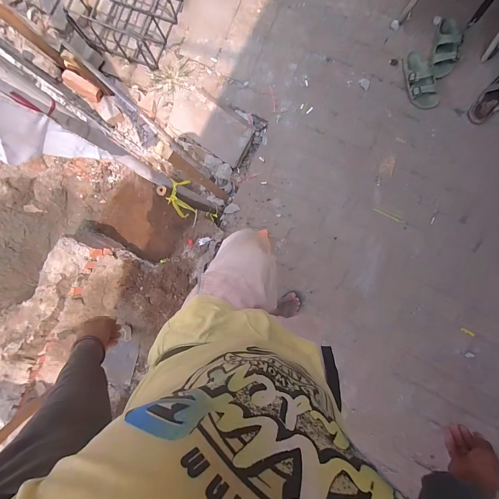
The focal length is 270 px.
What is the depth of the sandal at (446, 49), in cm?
111.5
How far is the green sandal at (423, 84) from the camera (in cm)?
114.8
